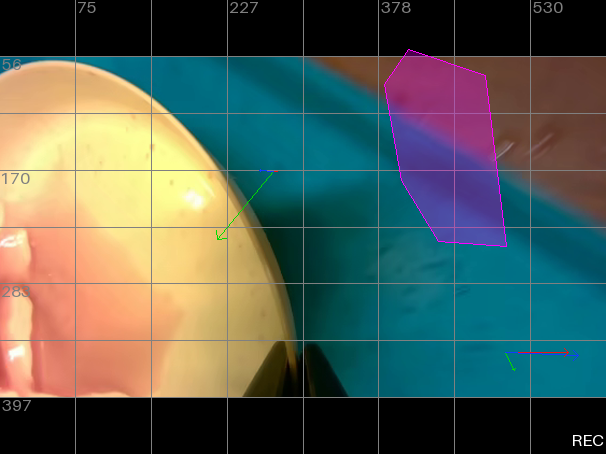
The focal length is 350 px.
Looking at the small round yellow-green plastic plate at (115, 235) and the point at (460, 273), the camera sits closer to the small round yellow-green plastic plate at (115, 235).
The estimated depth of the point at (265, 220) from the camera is 16.4 centimetres.
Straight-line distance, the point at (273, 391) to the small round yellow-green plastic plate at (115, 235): 8.6 centimetres.
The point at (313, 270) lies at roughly 15.9 centimetres from the camera.
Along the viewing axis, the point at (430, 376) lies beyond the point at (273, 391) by 8.3 centimetres.
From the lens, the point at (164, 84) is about 17.5 centimetres away.
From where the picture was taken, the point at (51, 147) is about 12.6 centimetres away.
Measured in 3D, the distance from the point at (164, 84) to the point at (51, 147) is 6.8 centimetres.
